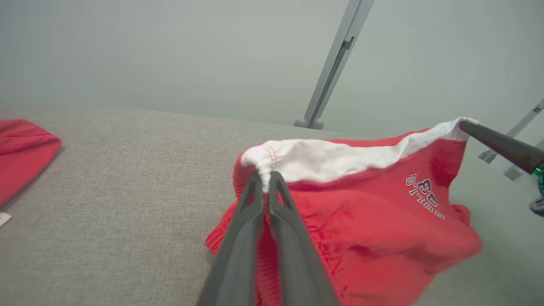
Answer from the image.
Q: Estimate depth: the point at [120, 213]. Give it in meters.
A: Around 0.176 m.
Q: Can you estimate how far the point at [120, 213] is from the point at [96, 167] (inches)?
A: The distance is about 2.8 in.
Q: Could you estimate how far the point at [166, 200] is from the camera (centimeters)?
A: 19.7 cm.
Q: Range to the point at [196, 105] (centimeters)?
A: The depth is 60.9 cm.
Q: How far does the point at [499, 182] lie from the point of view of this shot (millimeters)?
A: Maybe 439 mm.
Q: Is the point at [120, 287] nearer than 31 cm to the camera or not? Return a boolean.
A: true
